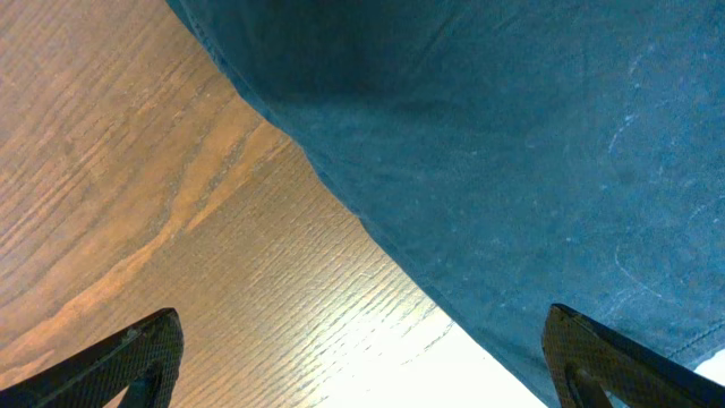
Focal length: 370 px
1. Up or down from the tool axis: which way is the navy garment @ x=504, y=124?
Up
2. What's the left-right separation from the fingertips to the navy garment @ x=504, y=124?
Right 3 in
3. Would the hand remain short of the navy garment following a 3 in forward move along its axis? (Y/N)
Y
